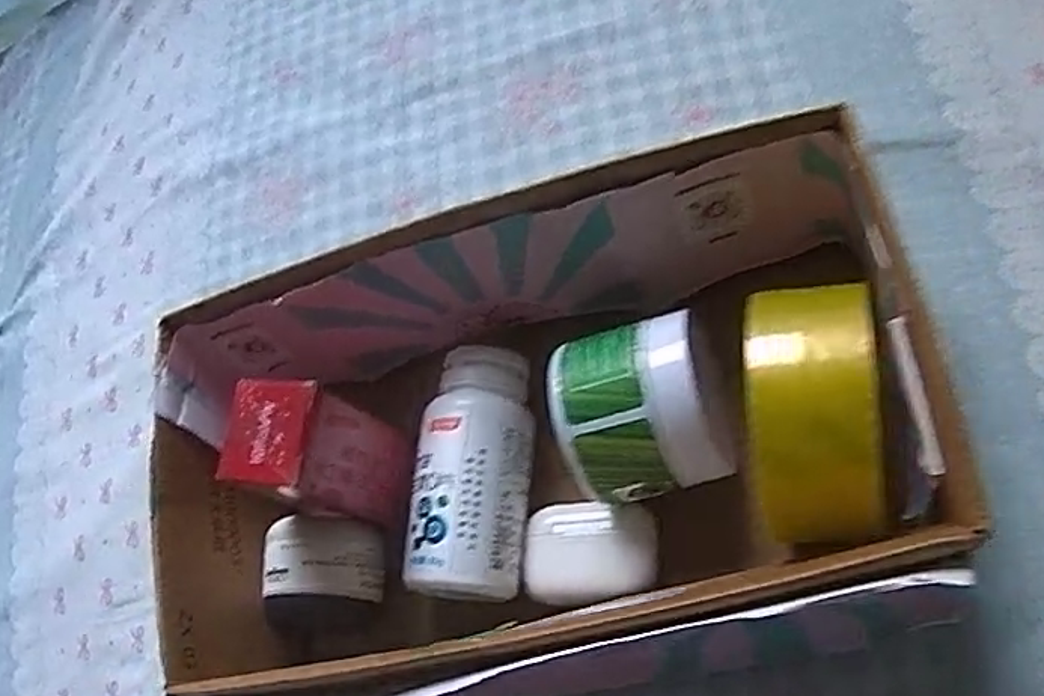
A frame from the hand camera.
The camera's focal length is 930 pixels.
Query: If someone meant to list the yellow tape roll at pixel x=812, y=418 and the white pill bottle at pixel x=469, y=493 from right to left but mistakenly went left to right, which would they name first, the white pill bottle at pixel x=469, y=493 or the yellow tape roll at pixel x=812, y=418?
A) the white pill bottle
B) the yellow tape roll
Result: A) the white pill bottle
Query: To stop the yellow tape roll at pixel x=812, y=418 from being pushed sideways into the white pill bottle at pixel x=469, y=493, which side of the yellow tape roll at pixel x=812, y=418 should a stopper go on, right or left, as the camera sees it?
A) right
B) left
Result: B) left
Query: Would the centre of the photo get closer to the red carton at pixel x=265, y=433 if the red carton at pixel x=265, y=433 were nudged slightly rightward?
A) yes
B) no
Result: A) yes
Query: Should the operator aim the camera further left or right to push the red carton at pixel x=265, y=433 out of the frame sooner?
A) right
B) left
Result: A) right
